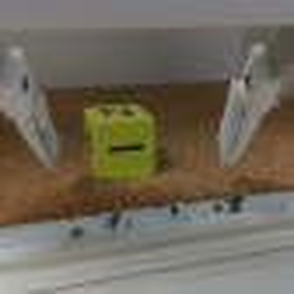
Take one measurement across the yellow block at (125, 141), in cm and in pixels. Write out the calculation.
Real size ≈ 3.6 cm
Opposite edges: (85, 141), (152, 141)
Size in the image = 152 − 85 = 67 px
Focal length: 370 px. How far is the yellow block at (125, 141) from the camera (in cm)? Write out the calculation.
Depth = focal length × real size ÷ size in the image = 370 × 3.6 ÷ 67 = 19.9 cm
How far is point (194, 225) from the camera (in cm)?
18.6
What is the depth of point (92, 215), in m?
0.175
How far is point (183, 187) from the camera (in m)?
0.197
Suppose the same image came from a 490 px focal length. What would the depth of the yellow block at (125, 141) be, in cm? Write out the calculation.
Depth = focal length × real size ÷ size in the image = 490 × 3.6 ÷ 67 = 26.3 cm
